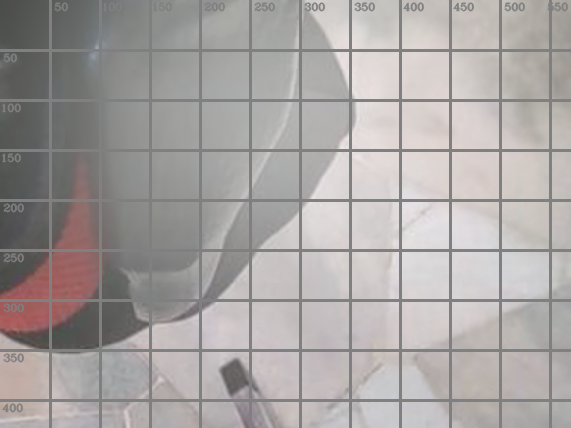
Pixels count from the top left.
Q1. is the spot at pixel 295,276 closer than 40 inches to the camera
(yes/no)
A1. yes

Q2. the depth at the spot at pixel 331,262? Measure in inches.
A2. Approximately 27.7 inches.

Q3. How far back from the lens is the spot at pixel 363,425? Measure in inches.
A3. That's 29.2 inches.

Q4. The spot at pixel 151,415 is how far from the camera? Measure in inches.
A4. Roughly 28.4 inches from the viewpoint.

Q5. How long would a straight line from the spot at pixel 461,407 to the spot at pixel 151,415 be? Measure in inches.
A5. About 11.7 inches.

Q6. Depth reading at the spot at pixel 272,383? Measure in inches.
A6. About 28.5 inches.

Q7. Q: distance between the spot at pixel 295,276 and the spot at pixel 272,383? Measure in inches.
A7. approx 4.2 inches

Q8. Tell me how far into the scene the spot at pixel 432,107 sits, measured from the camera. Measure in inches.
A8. That's 26.8 inches.

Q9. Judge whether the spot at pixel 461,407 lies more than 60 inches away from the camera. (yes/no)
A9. no

